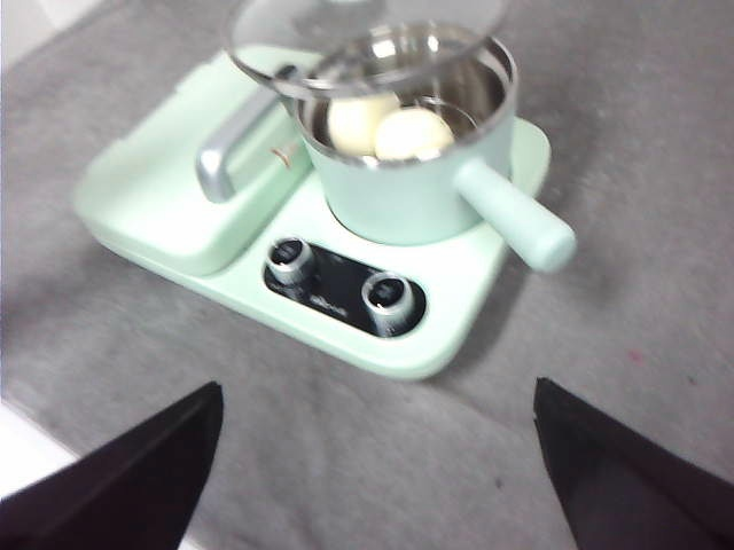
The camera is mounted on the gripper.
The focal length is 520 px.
the small steamer near (413, 173) depth from viewpoint:
33.1 centimetres
farther from lens, point (240, 479) or point (179, 298):
point (179, 298)
distance from camera to point (658, 437):
33.4 centimetres
camera depth of point (680, 422):
33.7 centimetres
depth reading for point (599, 496):
9.2 centimetres
distance from camera to point (384, 425):
36.8 centimetres
estimated depth of point (15, 171):
63.1 centimetres
